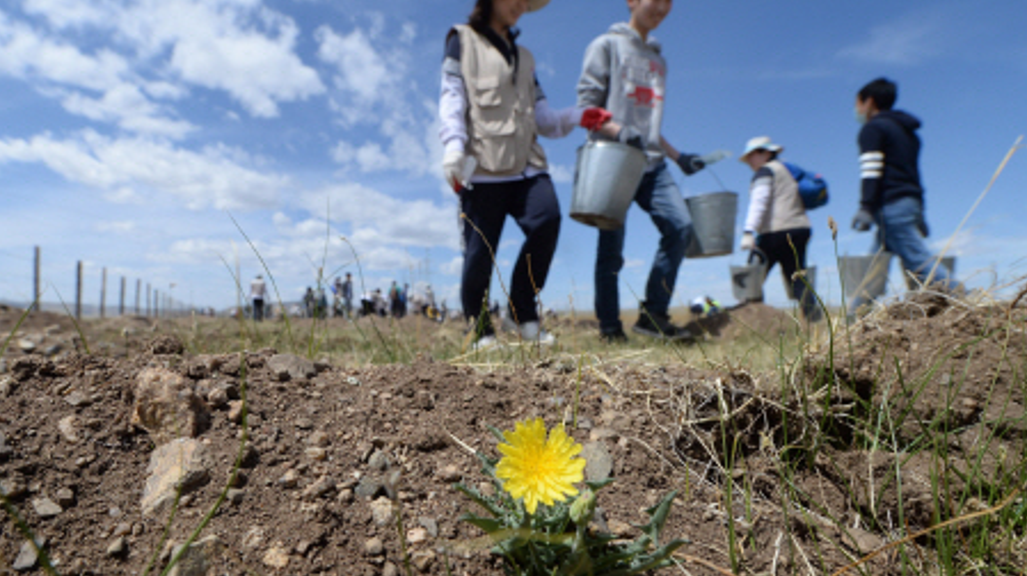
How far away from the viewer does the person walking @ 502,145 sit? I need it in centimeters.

282.5cm

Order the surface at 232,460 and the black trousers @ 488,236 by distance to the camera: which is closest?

the surface at 232,460

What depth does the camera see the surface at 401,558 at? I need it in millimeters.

1229mm

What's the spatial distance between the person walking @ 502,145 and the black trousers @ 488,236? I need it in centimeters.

37.1cm

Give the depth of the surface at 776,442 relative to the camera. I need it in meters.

1.566m

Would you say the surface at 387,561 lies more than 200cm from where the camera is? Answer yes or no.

no

